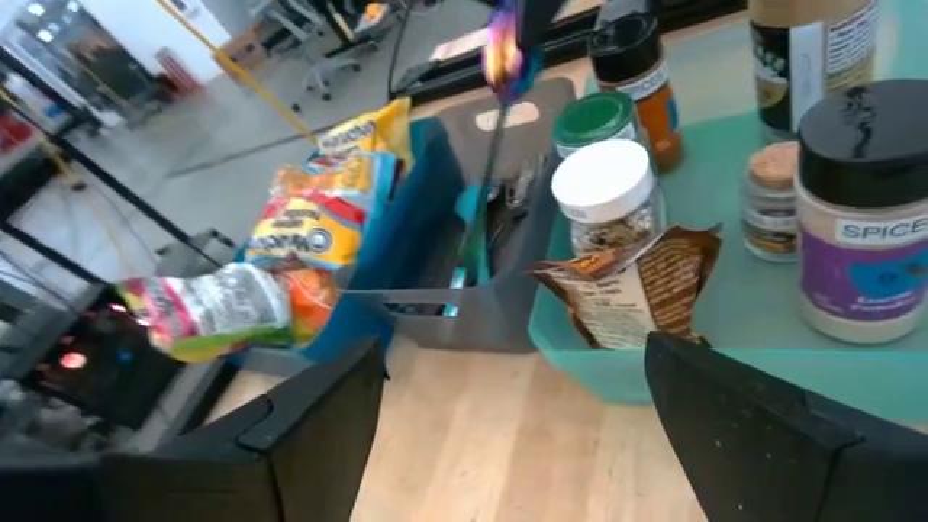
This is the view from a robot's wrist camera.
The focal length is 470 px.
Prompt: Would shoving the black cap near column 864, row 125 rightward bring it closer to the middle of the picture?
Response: no

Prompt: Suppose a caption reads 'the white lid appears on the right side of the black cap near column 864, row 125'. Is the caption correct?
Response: no

